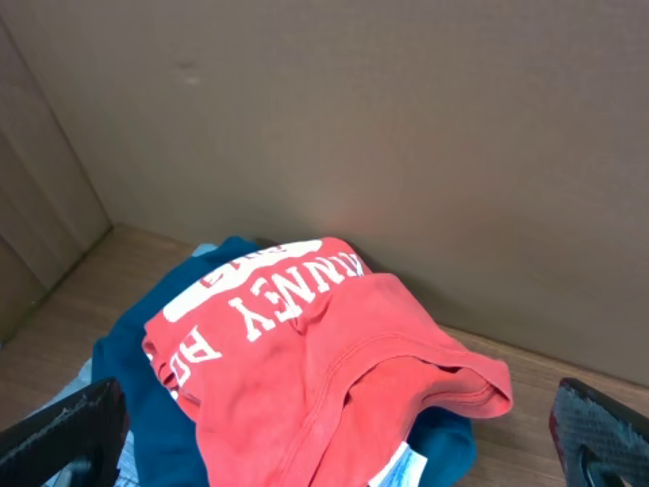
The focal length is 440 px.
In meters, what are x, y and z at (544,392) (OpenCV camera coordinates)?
(0.218, 0.148, 0.423)

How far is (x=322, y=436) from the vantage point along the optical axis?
0.912 ft

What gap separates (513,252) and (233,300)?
22.7cm

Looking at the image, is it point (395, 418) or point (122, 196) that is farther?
point (122, 196)

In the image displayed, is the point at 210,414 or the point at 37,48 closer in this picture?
the point at 210,414

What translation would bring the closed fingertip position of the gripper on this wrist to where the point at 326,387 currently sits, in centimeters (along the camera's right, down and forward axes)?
(-0.1, 6.1, 19.6)

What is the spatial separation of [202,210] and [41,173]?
16.7cm

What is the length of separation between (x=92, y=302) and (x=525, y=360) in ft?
1.572

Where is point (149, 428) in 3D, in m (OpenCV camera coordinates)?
(-0.123, 0.131, 0.313)

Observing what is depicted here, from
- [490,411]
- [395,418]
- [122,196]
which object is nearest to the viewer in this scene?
[395,418]

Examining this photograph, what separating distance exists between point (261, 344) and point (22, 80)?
0.338 meters

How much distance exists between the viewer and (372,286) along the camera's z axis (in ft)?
1.082

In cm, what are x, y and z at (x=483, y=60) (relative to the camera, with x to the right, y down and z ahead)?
(9.2, -10.6, 24.9)

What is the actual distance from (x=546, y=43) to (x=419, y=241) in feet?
0.625

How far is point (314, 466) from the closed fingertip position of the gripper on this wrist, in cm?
20.4

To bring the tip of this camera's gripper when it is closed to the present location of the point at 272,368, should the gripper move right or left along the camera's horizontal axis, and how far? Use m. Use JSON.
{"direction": "left", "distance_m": 0.038}

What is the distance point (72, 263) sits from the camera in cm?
54.2

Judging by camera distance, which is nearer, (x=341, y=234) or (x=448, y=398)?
(x=448, y=398)

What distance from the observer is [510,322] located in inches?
16.74

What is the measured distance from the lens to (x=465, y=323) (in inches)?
17.93

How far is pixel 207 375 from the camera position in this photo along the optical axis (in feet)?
0.945

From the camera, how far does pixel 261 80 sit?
319mm

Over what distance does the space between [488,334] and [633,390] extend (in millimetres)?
149

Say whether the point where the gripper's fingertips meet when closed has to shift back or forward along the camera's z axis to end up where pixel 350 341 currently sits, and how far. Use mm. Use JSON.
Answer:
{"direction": "forward", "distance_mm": 203}

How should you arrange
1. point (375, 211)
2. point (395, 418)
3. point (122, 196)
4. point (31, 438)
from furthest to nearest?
point (122, 196) → point (375, 211) → point (395, 418) → point (31, 438)

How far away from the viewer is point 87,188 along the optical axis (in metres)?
0.523

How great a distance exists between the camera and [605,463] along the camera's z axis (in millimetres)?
76
